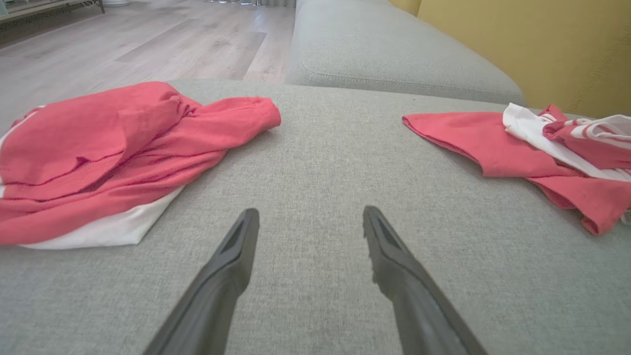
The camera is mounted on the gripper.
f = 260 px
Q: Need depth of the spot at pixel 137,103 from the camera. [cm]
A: 23.3 cm
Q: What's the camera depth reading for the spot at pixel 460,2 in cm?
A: 102.6 cm
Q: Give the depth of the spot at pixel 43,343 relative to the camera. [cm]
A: 11.9 cm
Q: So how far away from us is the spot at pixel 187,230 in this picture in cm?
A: 17.2 cm
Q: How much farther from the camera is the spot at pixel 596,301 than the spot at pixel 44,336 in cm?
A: 3.8 cm
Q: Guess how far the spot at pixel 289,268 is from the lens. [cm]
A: 15.9 cm
